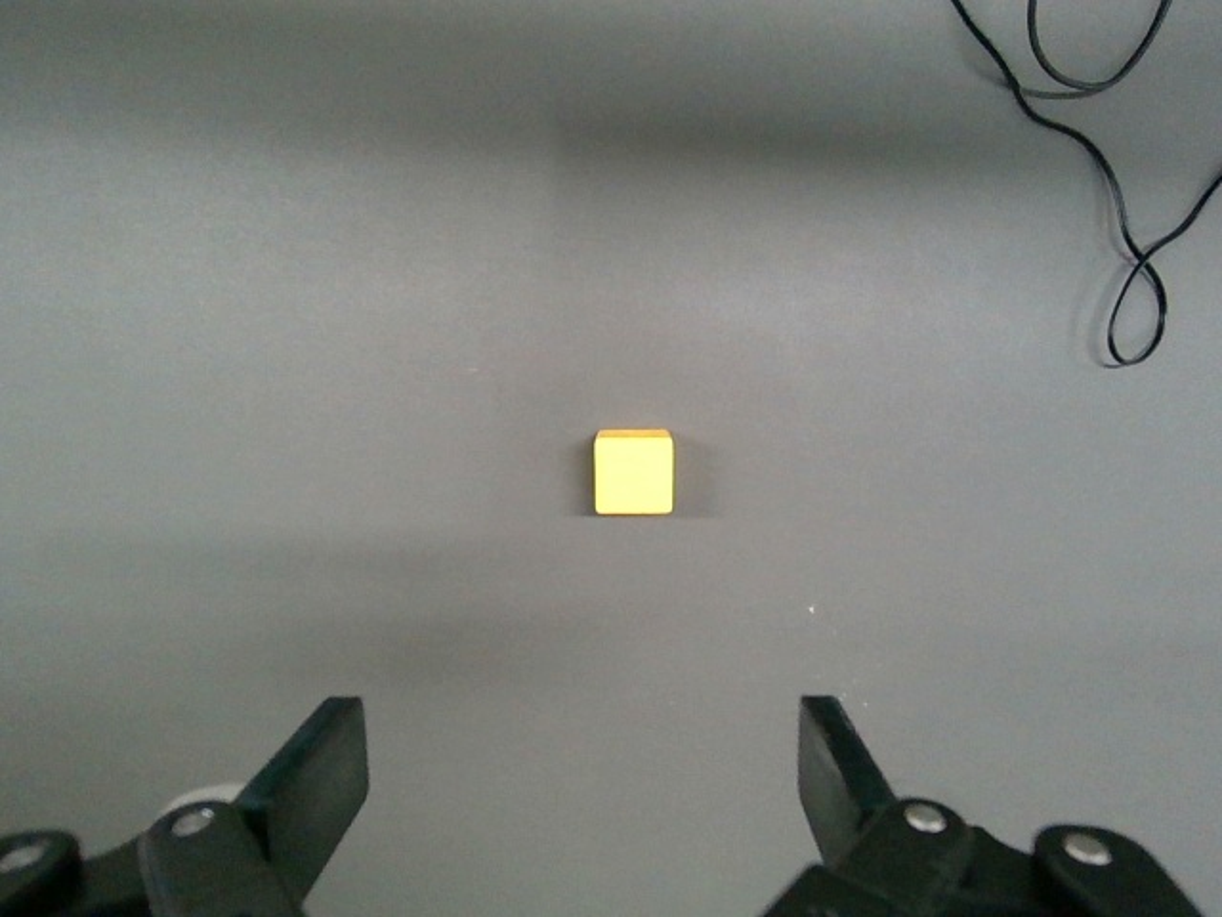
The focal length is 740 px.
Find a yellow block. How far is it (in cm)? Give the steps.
Location: (634, 459)
Opposite edges: (633, 430), (633, 514)
Span in pixels = 514 - 430 = 84 px
Real span: about 5.4 cm
Distance = focal length * real span / span in pixels = 740 * 5.4 / 84 = 47.6 cm
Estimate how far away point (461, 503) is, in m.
0.535
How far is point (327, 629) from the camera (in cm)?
54.9
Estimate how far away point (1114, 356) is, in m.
0.519
